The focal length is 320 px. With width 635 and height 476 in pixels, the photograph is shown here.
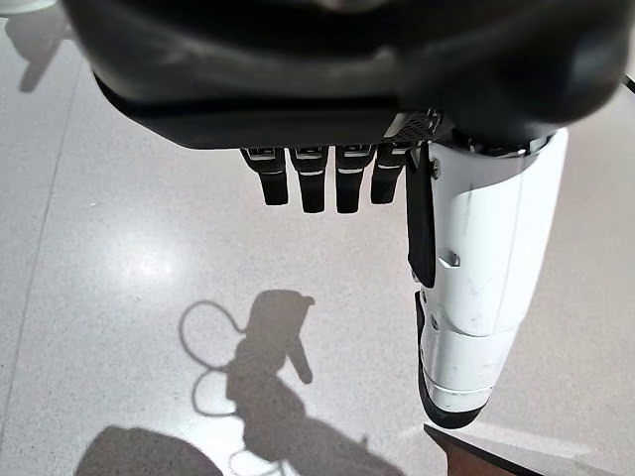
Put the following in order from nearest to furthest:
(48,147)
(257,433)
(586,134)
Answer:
(257,433), (48,147), (586,134)

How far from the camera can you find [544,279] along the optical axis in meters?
0.65

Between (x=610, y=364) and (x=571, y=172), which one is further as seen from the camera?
(x=571, y=172)

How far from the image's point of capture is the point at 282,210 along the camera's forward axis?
613 mm

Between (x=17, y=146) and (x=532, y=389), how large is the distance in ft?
3.27

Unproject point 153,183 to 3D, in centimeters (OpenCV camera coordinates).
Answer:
(-31.5, -9.1, 58.4)

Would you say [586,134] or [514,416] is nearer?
[514,416]

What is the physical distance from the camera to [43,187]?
540mm

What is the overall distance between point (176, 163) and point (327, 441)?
21.25 inches

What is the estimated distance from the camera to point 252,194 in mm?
616

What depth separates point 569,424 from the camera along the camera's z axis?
1.739 feet

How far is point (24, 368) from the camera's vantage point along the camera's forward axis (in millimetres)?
421

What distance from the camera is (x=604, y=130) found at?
91.4cm

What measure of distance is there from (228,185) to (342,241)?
24.3 centimetres

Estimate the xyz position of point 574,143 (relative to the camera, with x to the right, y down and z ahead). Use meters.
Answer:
(0.673, -0.246, 0.865)

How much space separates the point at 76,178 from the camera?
559mm

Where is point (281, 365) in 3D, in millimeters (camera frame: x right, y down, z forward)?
(-67, 196, 480)

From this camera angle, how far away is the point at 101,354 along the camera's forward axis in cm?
44.3

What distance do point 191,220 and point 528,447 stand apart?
66.6 centimetres

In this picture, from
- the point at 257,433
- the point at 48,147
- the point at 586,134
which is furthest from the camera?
the point at 586,134

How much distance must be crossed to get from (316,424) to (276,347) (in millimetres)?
120

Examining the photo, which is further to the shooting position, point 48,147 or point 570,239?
point 570,239

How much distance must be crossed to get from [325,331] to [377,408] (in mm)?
133
